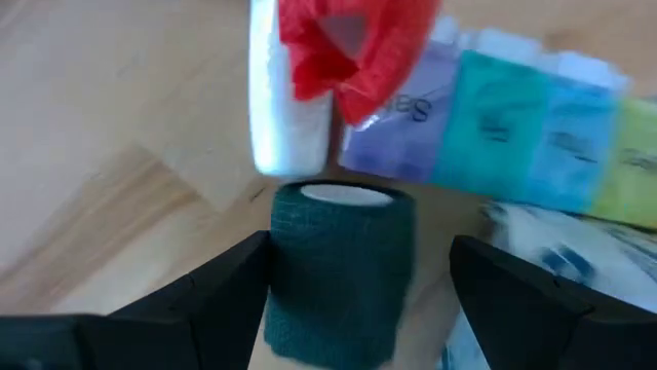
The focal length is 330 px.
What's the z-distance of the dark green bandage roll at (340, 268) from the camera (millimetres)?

94 millimetres

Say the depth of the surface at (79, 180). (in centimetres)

12.2 centimetres

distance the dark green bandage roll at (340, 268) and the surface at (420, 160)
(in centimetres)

4.7 centimetres

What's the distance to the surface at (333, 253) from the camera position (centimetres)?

9.4 centimetres

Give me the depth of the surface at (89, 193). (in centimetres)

12.3 centimetres

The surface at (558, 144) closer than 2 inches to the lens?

No

